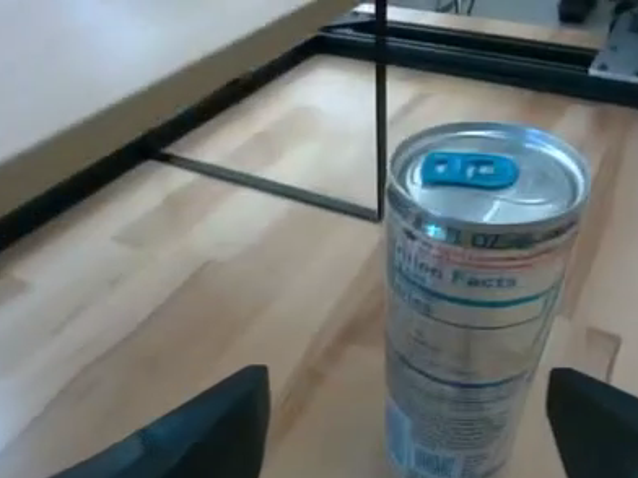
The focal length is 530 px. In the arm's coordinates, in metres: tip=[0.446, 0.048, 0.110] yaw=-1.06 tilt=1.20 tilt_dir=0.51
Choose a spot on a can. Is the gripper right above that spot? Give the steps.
Can: at (479, 309)
Spot straight below the gripper: below the image
Error right in the image ≈ 0.021 m
Error up in the image ≈ 0.035 m
Image right, in the arm's axes = (cos(yaw), sin(yaw)) = (cos(-1.06), sin(-1.06)) = (0.489, -0.872)
Image up, in the arm's axes = (-sin(yaw), cos(yaw)) = (0.872, 0.489)
Move = error right × image right + error up × image up = 0.021 × (0.489, -0.872) + 0.035 × (0.872, 0.489) = (0.041, -0.001) m
Target = tip + move = (0.446, 0.048) + (0.041, -0.001) = (0.487, 0.047) m
Distance to move = √(0.041² + (-0.001)²) = 0.041 m
Lined up (within 0.02 m)? 0.041 ≥ 0.02, so no
